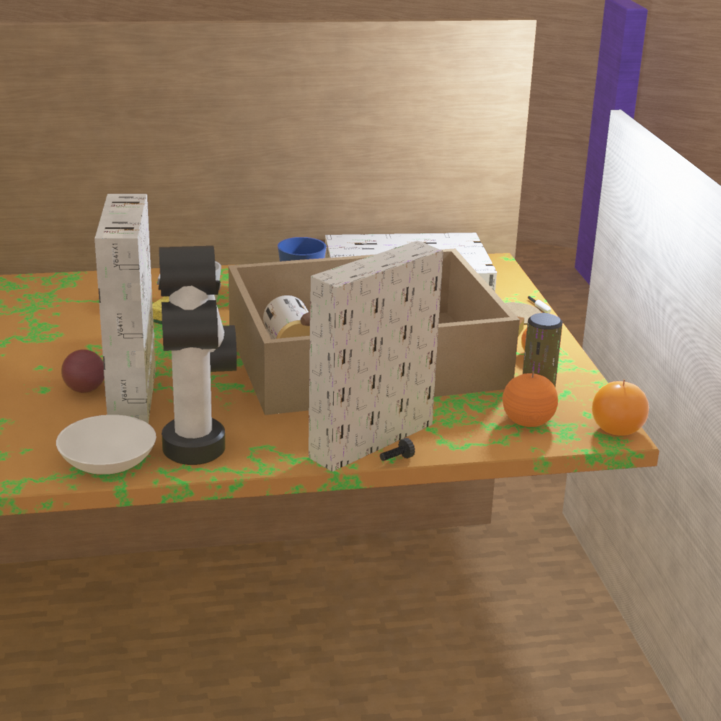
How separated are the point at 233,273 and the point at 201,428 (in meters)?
0.391

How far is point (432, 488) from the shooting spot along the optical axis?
2.735 metres

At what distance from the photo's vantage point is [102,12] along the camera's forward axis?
176.40 inches

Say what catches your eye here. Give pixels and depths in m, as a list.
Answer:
- ball (83, 370): 1.906 m
- box (126, 305): 1.771 m

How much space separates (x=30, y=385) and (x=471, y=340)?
2.253 feet

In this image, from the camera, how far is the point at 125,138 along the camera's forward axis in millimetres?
2268

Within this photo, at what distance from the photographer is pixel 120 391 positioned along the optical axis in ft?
6.006

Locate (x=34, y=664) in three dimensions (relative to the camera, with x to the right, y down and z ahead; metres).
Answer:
(-0.606, 0.565, 2.350)

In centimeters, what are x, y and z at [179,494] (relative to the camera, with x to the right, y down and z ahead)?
(-24.8, 18.3, 173.0)

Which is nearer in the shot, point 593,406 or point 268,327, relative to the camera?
point 593,406

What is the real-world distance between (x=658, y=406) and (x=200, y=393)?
37.10 inches

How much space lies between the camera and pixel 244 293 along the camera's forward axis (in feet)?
6.572

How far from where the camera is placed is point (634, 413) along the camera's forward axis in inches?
72.20

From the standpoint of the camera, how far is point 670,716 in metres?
2.276

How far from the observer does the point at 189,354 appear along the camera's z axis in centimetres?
170.7

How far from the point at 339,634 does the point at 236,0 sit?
257.9 centimetres

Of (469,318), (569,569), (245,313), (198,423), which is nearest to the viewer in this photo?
(198,423)

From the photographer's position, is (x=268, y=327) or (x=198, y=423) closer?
(x=198, y=423)
